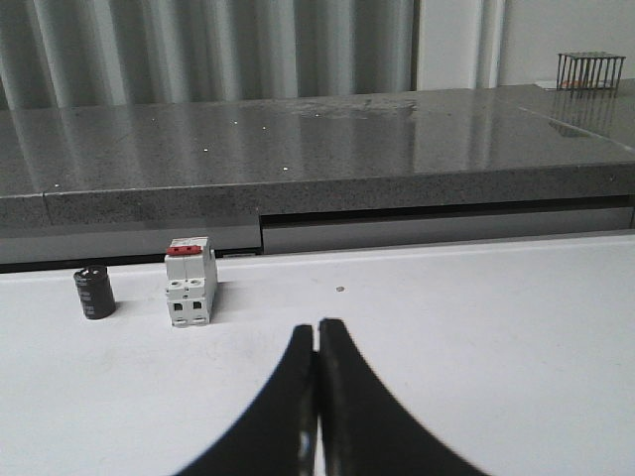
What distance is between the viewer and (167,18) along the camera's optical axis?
3.295 feet

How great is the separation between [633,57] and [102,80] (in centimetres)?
119.3

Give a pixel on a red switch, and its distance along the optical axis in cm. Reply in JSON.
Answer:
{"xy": [185, 251], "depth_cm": 45.2}

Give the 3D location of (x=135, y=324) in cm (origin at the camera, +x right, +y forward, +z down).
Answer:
(-17.1, 47.1, 9.4)

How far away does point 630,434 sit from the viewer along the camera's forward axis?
0.330 metres

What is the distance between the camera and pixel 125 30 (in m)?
1.015

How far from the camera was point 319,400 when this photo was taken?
88 mm

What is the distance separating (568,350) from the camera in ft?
1.355

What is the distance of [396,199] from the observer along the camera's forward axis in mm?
560

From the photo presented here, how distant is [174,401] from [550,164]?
46.9cm

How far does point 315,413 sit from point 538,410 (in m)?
0.334

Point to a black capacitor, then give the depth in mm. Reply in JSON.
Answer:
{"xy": [94, 293], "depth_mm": 469}

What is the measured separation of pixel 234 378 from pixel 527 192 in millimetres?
387

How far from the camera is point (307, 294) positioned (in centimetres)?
51.0

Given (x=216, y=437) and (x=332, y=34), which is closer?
(x=216, y=437)

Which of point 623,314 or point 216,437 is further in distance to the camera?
point 623,314

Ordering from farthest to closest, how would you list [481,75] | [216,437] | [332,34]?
[481,75], [332,34], [216,437]

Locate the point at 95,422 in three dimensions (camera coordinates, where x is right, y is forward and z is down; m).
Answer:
(-0.160, 0.360, 0.144)

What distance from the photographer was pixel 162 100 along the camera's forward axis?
1094mm
